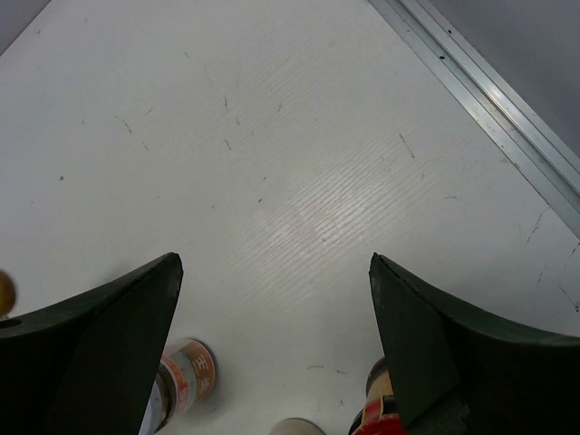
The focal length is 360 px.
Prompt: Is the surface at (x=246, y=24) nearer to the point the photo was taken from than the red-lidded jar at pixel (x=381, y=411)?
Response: No

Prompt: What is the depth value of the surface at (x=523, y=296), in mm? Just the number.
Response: 270

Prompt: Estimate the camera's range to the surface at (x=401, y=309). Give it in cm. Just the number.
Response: 10.9

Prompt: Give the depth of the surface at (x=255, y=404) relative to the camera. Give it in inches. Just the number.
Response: 13.1

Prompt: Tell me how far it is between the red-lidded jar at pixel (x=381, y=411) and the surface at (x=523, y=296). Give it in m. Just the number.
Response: 0.164

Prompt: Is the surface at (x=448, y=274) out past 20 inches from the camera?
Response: No

